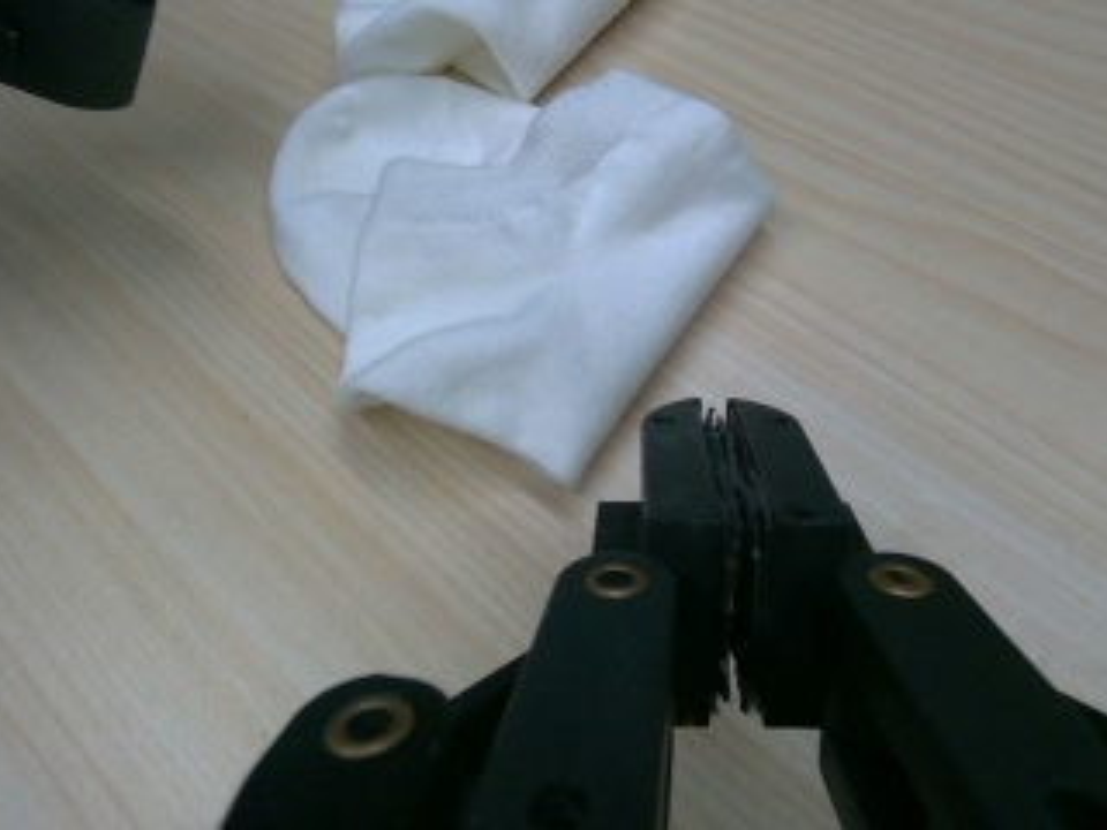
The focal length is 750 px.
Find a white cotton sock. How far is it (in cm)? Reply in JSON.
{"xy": [510, 43], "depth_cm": 19.4}
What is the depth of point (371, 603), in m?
0.133
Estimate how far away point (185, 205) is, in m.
0.184
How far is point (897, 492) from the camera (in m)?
0.142
